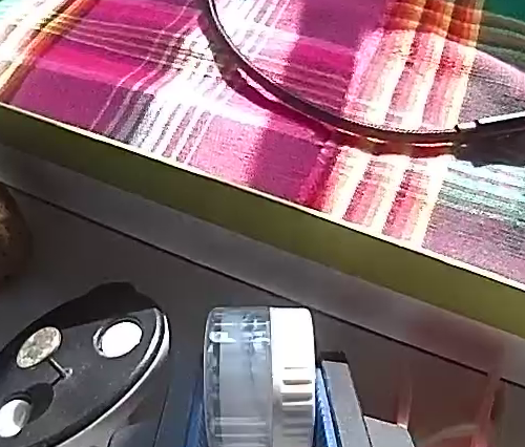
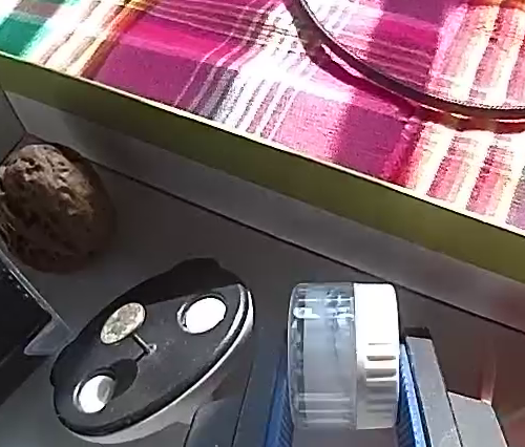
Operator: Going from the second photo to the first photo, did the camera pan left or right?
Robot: right
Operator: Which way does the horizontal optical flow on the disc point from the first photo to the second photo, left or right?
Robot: right
